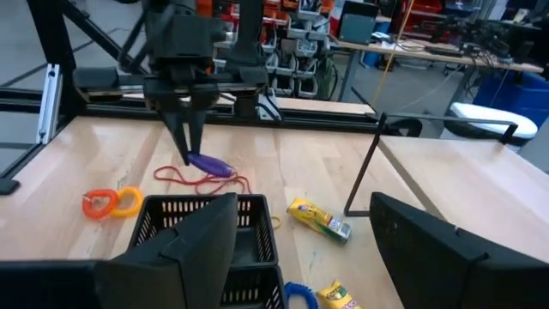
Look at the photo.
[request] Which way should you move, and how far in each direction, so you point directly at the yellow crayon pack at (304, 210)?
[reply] right 3.0 cm, then down 16.2 cm
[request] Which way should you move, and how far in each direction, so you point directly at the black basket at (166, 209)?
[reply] left 15.4 cm, then down 13.6 cm
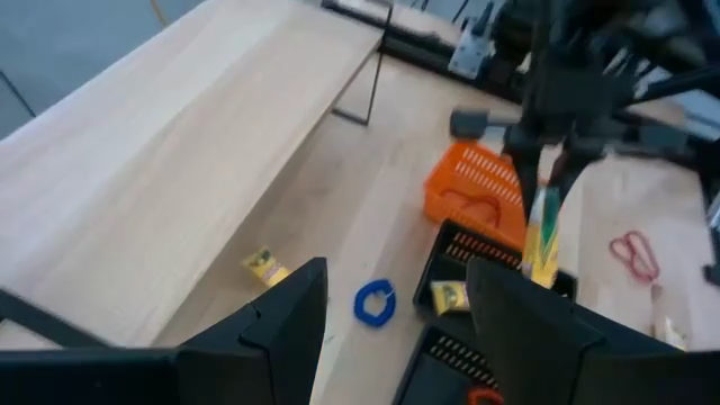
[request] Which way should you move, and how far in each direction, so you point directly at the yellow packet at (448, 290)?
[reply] right 8.1 cm, then down 16.4 cm
